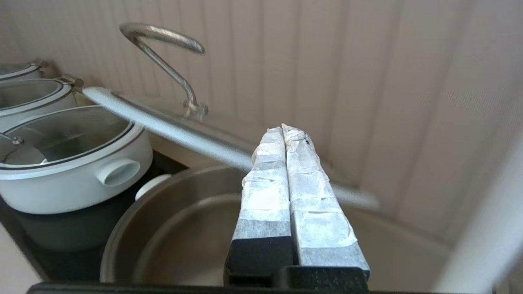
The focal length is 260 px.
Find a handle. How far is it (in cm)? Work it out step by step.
Location: (117, 172)
Edges: (99, 181), (137, 162)
Size in the image = √((137 − 99)² + (181 − 162)²) = 42 px
True size ≈ 8.5 cm
Distance = focal length × true size / size in the image = 260 × 8.5 / 42 = 52.6 cm
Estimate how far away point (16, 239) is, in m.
0.483
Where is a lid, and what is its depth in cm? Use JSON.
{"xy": [70, 133], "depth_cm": 68.0}
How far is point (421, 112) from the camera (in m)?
0.378
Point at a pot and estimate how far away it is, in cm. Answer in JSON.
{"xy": [80, 158], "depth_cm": 51.4}
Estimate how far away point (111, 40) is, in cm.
76.4
